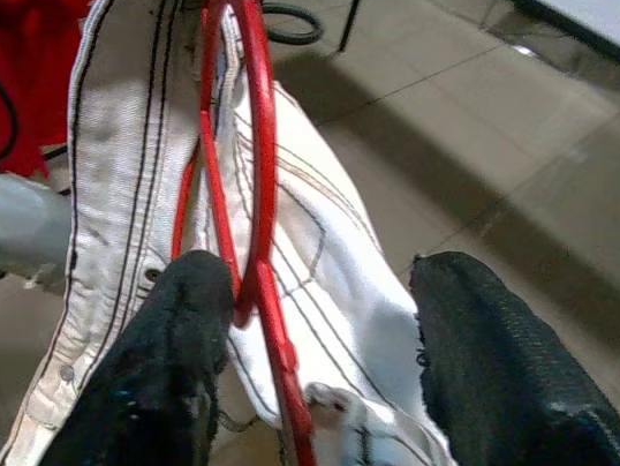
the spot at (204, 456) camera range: 7.0 cm
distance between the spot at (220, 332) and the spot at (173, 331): 1.3 cm
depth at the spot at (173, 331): 6.9 cm
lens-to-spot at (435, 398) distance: 8.2 cm
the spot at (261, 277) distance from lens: 10.2 cm
